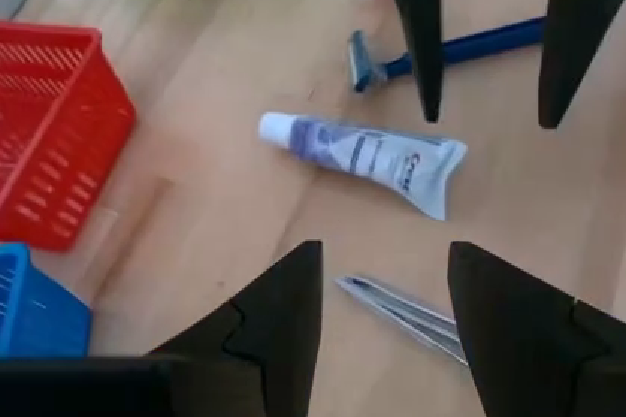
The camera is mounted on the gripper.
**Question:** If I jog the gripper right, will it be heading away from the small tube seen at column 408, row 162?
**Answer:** no

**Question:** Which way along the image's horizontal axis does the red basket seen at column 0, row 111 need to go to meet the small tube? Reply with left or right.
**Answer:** right

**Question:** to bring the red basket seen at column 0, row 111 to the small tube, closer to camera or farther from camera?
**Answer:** closer

